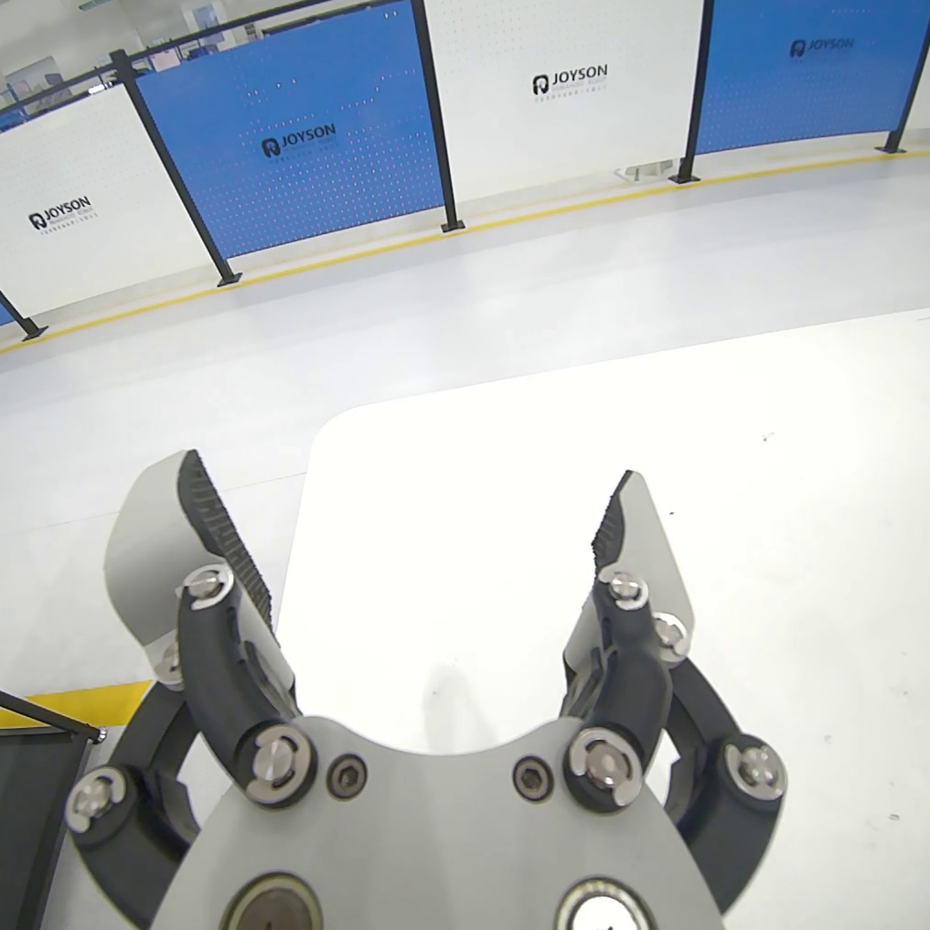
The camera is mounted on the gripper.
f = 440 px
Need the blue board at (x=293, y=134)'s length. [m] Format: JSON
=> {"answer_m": 1.277}
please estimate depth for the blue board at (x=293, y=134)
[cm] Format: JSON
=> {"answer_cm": 208.2}
